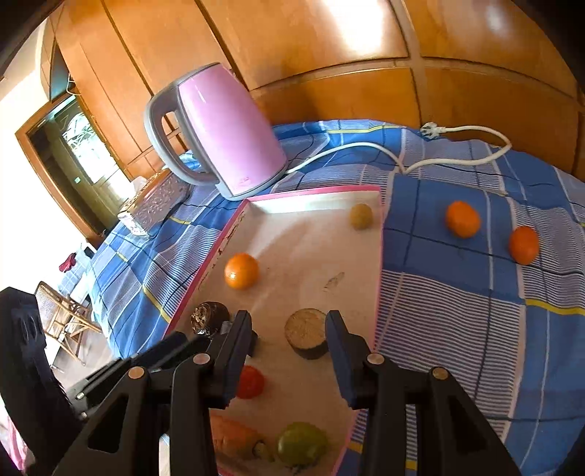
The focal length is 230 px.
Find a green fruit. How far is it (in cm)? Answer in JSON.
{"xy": [302, 443], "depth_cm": 10.3}
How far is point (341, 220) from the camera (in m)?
0.26
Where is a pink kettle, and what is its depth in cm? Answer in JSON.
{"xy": [219, 132], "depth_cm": 29.5}
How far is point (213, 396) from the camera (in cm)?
6.2
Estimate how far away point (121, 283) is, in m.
0.39
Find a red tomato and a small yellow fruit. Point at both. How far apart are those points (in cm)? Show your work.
Red tomato: at (249, 382), depth: about 15.1 cm
Small yellow fruit: at (360, 216), depth: about 22.7 cm
Offset across the image: about 17.4 cm
Depth offset = 22.7 - 15.1 = 7.6 cm
Total distance = sqrt(offset across the image^2 + depth offset^2) = sqrt(17.4^2 + 7.6^2) = 19.0 cm
